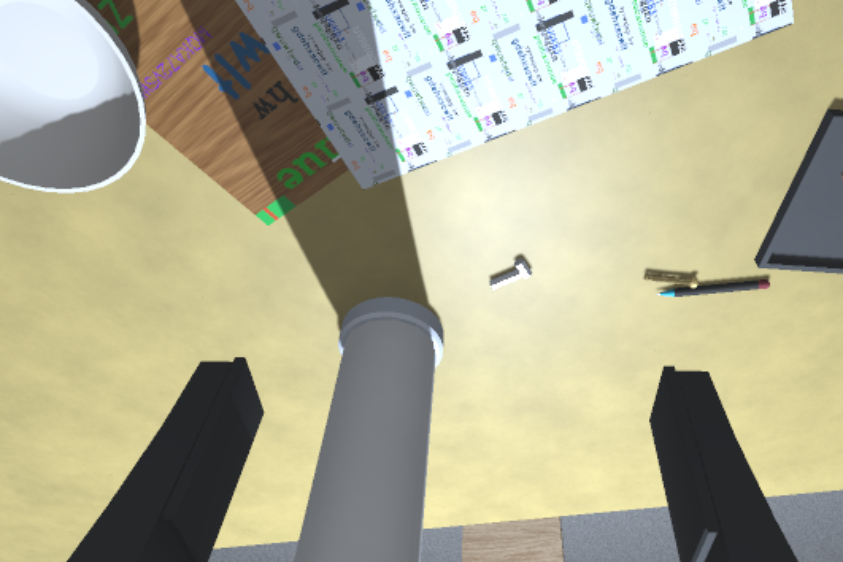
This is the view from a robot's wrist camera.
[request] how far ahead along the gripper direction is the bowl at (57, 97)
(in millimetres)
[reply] 292 mm ahead.
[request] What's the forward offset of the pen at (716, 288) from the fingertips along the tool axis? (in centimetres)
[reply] About 30.9 cm.
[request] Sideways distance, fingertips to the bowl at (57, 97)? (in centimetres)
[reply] 27.5 cm left, more or less.
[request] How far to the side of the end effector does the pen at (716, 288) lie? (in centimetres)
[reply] That's 18.5 cm right.
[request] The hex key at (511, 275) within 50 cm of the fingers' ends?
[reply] yes
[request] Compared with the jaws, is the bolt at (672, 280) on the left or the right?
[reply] Going by the photo, right.
